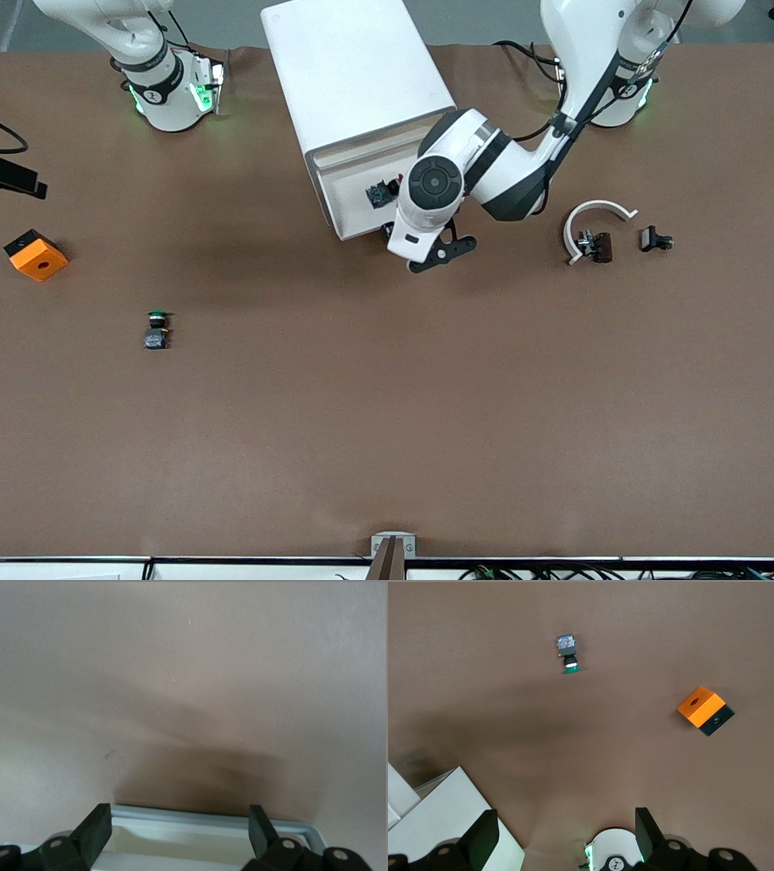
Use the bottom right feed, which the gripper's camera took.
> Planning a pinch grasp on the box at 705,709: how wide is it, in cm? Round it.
9
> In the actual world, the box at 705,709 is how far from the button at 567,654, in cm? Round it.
30
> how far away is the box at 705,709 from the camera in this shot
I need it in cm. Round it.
47
